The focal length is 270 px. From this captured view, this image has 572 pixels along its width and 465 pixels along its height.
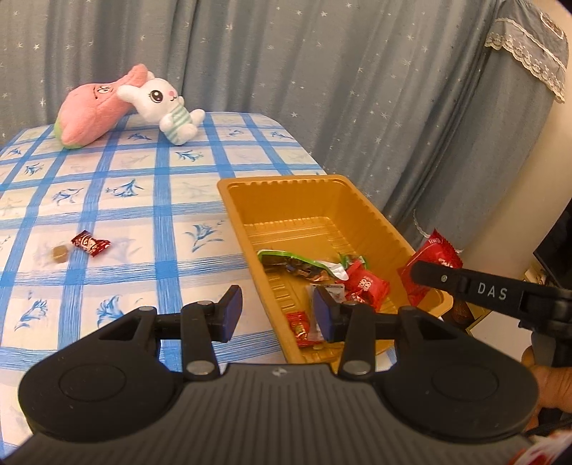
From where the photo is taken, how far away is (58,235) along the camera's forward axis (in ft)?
0.928

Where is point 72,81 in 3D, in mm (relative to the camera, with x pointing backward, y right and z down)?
(-509, -595, -418)

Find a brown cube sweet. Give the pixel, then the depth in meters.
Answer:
[60, 253], 0.254 meters

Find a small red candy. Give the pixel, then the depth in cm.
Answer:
(90, 243), 27.5 cm

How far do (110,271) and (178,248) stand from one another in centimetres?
9.4

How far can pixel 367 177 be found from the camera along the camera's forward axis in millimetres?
1184

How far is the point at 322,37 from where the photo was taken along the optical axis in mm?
689

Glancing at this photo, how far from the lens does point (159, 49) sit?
0.531m

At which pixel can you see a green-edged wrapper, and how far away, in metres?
(297, 263), 0.317 metres

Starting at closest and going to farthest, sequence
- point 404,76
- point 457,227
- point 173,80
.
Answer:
point 173,80 → point 404,76 → point 457,227

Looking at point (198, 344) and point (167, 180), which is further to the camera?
point (167, 180)

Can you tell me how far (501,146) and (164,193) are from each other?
1.242 meters

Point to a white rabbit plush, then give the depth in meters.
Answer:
(168, 107), 0.462 meters

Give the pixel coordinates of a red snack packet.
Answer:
(434, 259)

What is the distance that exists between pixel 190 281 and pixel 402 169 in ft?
3.644

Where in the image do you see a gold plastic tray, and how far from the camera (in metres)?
(372,222), 0.372 metres

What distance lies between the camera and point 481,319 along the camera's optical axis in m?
1.026

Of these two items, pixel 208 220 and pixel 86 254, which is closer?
pixel 86 254

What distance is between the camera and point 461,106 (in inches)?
37.90

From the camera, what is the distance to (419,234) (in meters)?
1.231

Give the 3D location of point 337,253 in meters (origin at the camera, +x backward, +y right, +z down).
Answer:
(-0.388, 0.087, 0.039)

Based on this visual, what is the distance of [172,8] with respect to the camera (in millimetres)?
472

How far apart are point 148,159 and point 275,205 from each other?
0.904 feet
